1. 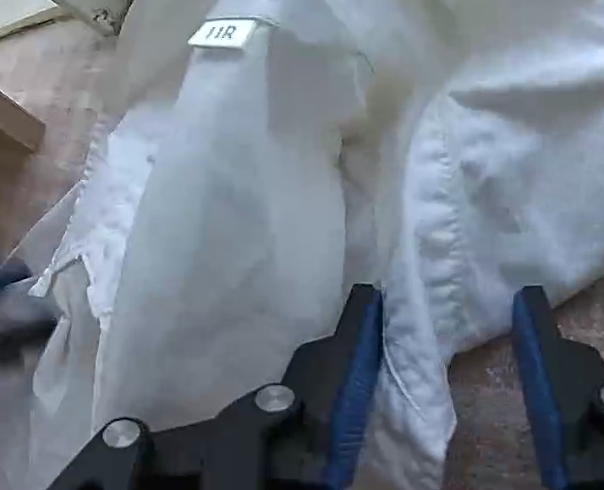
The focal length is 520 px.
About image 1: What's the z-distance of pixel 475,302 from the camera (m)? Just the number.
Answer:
0.121
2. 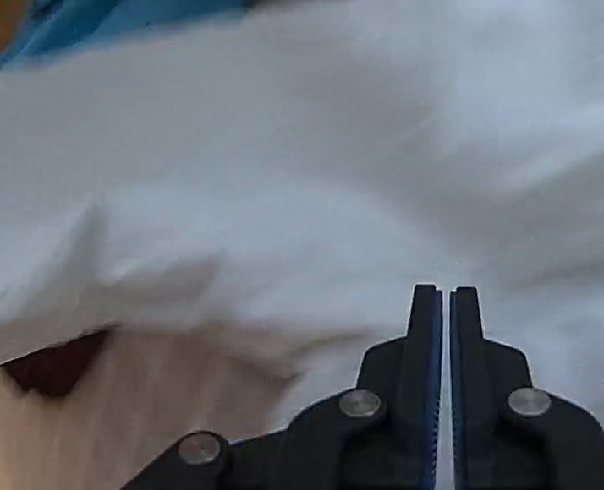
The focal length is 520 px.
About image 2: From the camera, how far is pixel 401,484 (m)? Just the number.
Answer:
0.070
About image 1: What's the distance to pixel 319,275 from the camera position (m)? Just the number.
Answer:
0.120
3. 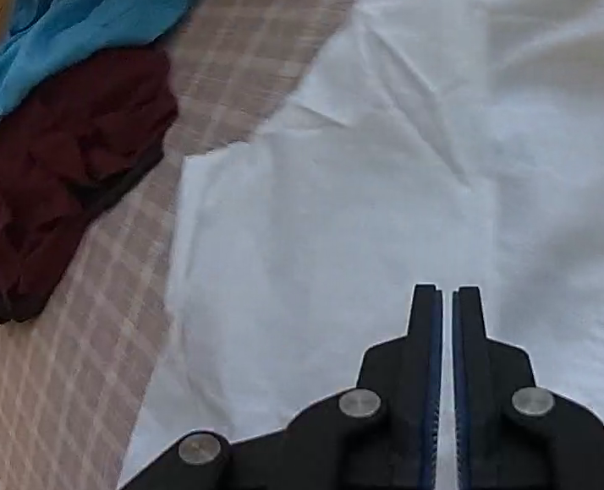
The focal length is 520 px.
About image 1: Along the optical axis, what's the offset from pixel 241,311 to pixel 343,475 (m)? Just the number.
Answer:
-0.033
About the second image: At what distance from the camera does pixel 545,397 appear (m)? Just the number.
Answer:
0.074
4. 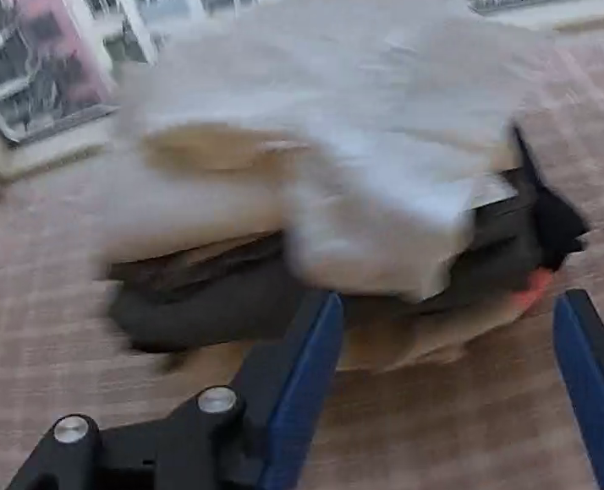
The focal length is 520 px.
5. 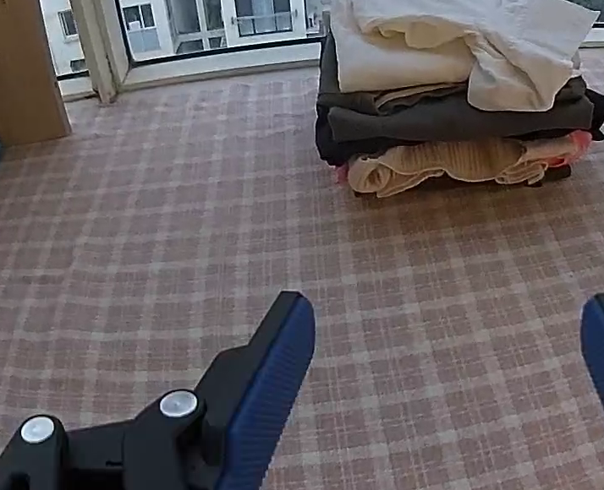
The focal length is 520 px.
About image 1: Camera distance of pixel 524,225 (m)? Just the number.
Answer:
0.117
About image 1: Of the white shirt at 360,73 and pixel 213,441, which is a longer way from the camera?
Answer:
white shirt at 360,73
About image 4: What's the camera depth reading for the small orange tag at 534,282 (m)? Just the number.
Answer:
0.254
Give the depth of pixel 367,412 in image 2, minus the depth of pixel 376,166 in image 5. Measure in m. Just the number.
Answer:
-0.381
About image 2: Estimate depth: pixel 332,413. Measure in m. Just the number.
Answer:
0.080
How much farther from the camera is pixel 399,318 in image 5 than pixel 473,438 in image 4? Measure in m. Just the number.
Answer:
0.123
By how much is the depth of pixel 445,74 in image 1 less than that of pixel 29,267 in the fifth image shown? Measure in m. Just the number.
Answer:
0.383
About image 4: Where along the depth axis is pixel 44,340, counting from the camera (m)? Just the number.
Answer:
0.443
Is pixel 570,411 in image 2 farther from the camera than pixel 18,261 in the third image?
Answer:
nope
